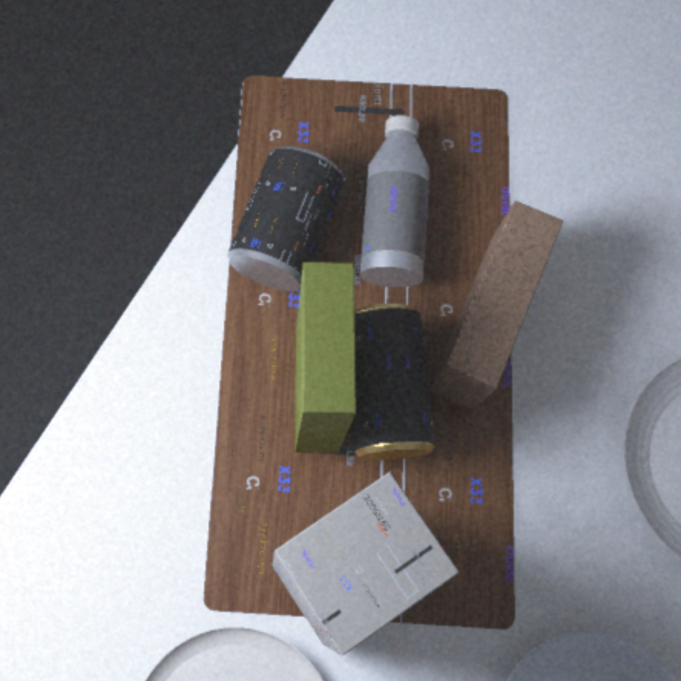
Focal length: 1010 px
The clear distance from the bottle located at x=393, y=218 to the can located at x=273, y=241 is 2.1cm.
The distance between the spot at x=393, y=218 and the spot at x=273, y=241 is 10.9cm.
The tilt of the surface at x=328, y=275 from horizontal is 0°.
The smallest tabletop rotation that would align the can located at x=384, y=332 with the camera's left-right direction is 85°.
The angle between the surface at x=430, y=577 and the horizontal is 0°.
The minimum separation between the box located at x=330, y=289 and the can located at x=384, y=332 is 0.4cm.
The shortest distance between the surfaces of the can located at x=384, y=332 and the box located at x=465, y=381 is 0.5cm.
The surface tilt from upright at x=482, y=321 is 90°.
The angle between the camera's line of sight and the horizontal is 75°.
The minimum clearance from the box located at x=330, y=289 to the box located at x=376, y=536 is 4.8cm.
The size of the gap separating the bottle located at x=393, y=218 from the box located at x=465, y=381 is 4.3cm.
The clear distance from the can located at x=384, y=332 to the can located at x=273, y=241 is 4.5cm.
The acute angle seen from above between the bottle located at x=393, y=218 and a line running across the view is 85°.
